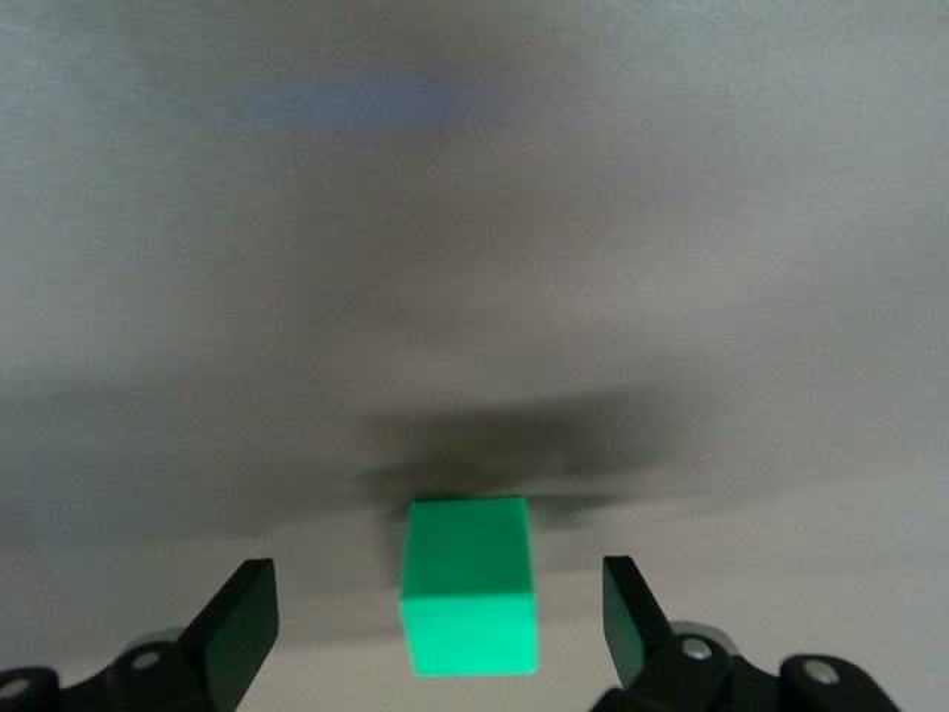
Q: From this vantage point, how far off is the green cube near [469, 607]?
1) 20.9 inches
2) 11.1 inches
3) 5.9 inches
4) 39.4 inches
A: 3
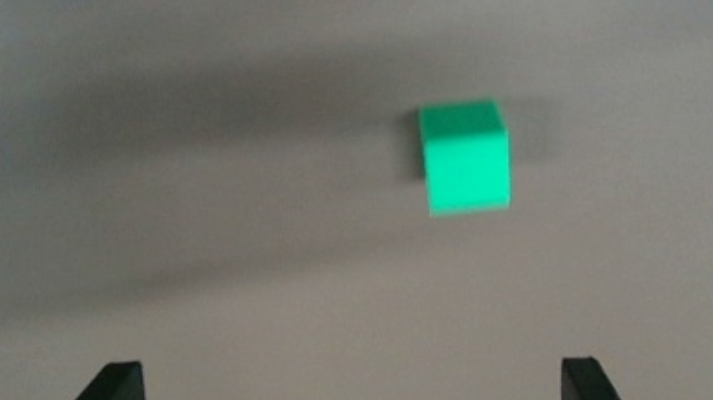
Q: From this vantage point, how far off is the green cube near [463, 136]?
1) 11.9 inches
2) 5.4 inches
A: 1
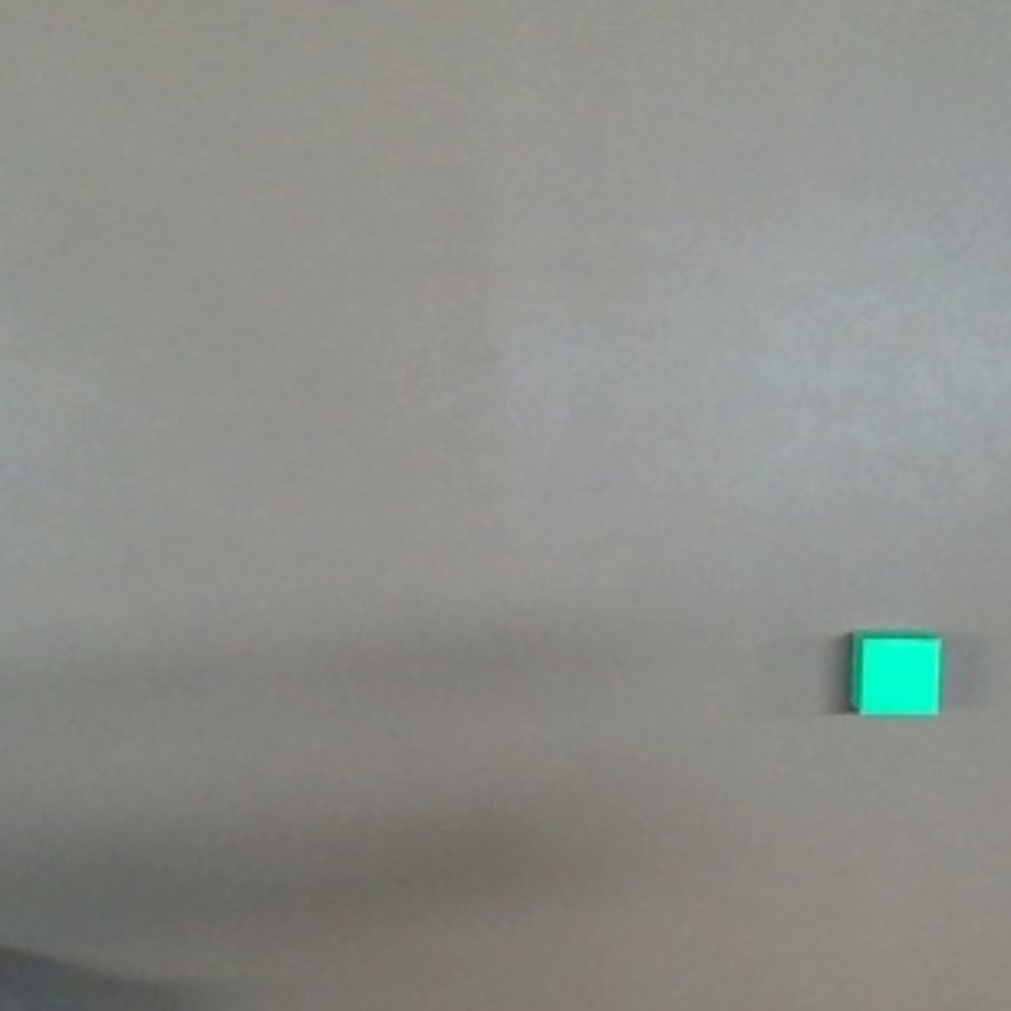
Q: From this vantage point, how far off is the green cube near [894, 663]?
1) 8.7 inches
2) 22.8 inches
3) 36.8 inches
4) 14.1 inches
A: 2
